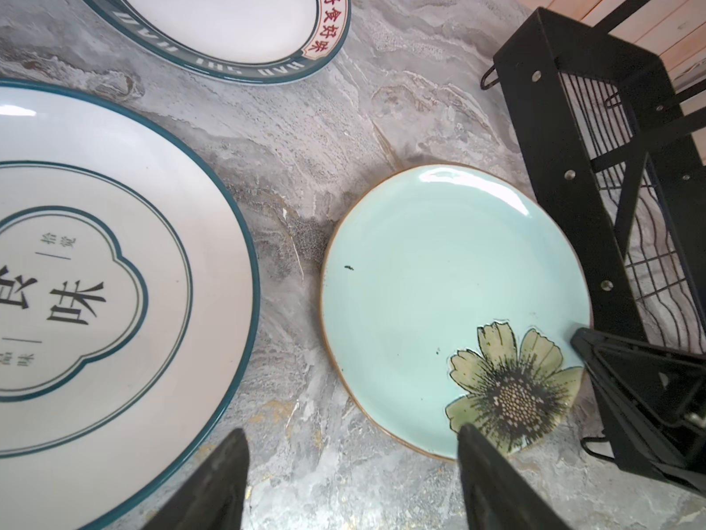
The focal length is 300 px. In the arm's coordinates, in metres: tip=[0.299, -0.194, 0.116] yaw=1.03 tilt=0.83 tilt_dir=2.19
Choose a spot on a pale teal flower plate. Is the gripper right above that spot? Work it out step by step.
Pale teal flower plate: at (456, 302)
Where the gripper would land: (283, 405)
Gap right in the image ≈ 0.126 m
Gap up in the image ≈ 0.065 m
Image right, in the arm's axes = (cos(yaw), sin(yaw)) = (cos(1.03), sin(1.03)) = (0.515, 0.857)
Image up, in the arm's axes = (-sin(yaw), cos(yaw)) = (-0.857, 0.515)
Move = gap right · image right + gap up · image up = 0.126 · (0.515, 0.857) + 0.065 · (-0.857, 0.515) = (0.009, 0.141) m
New position = tip + move = (0.299, -0.194) + (0.009, 0.141) = (0.308, -0.053) m
Distance to move = √(0.009² + 0.141²) = 0.141 m
Lined up (within 0.02 m)? 0.141 ≥ 0.02, so no
